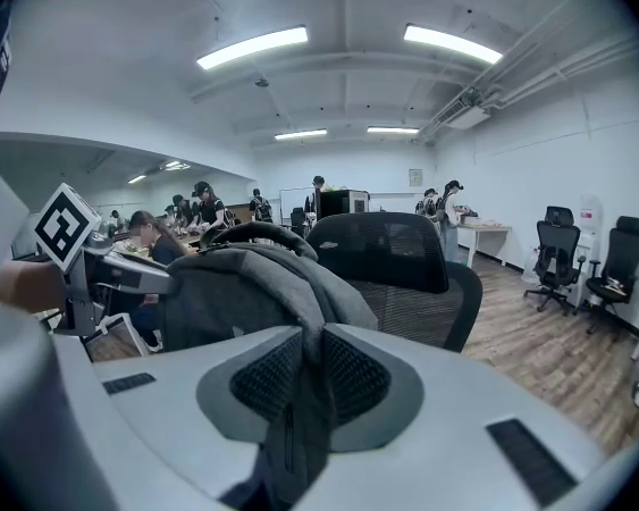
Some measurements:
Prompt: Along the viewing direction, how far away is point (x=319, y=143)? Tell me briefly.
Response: 4.76 meters, roughly.

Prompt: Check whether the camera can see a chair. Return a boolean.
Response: True

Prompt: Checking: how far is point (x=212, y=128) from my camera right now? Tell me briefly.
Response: 2.98 meters from the camera.

